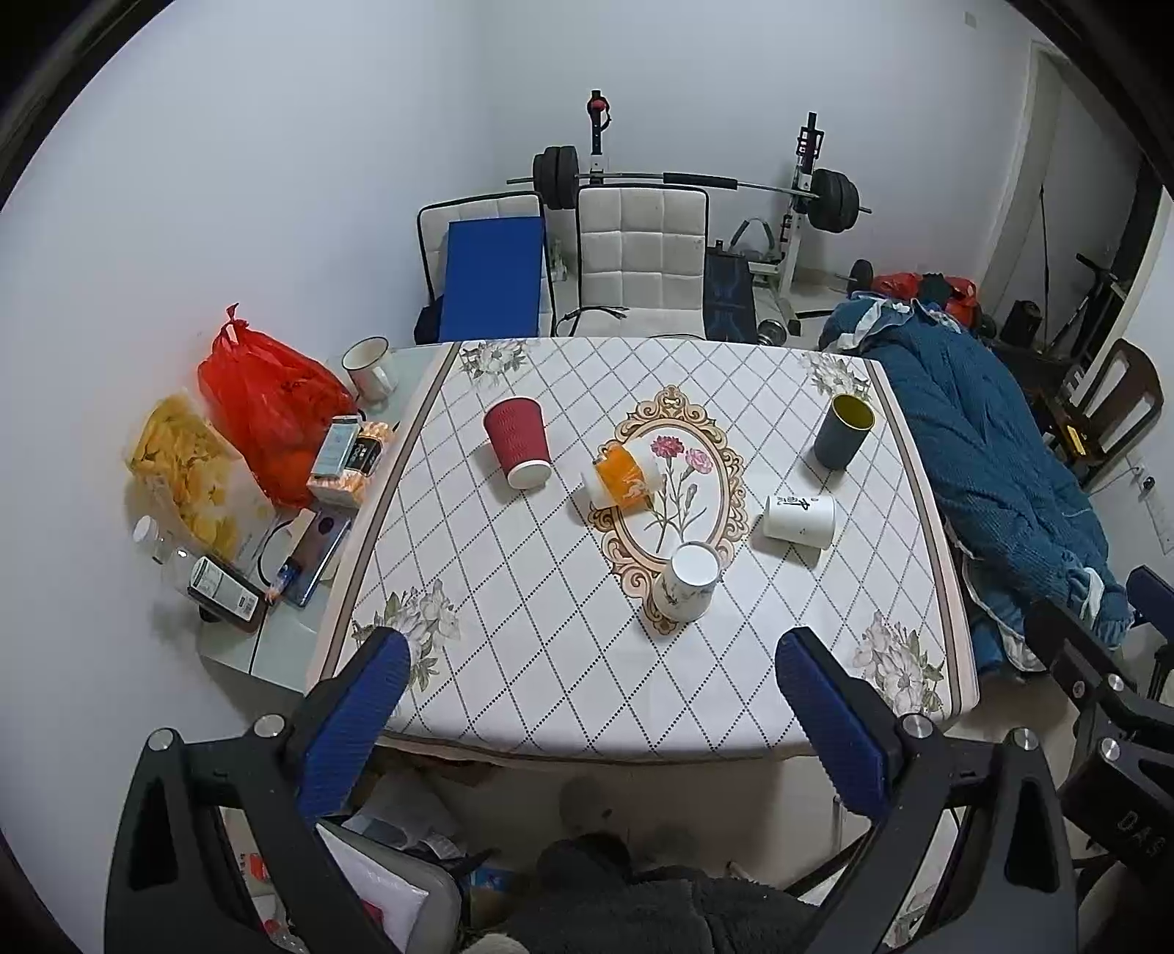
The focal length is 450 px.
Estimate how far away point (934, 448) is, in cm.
111.4
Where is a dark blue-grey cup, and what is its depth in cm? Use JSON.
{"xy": [850, 419], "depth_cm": 57.2}
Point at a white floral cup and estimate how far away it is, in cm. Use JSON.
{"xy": [682, 591], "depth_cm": 45.5}
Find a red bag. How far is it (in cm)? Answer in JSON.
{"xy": [271, 398], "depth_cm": 55.1}
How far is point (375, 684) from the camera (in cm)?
8.9
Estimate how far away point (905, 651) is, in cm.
45.4
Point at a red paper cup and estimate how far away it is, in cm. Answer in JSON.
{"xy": [515, 428], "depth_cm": 59.6}
